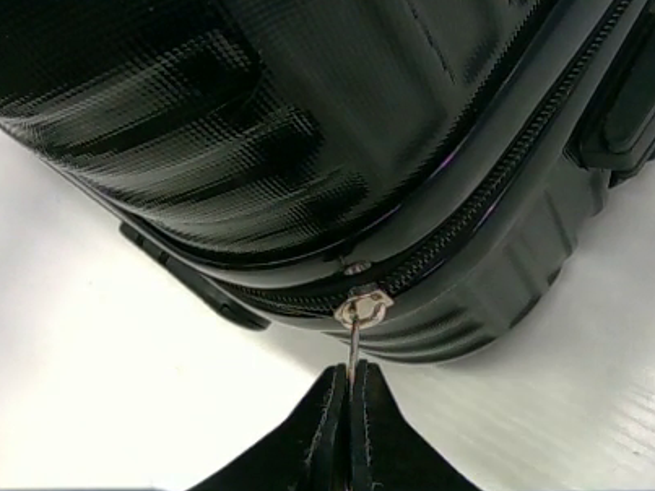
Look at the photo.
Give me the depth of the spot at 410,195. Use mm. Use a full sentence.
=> The picture puts the spot at 410,195 at a depth of 134 millimetres.
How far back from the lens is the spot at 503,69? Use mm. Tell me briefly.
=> The depth of the spot at 503,69 is 130 millimetres.
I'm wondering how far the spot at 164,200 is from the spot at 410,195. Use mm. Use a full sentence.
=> The distance of the spot at 410,195 from the spot at 164,200 is about 49 millimetres.
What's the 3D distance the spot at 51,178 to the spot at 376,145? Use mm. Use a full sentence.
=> Measured point to point, the spot at 51,178 and the spot at 376,145 are 407 millimetres apart.
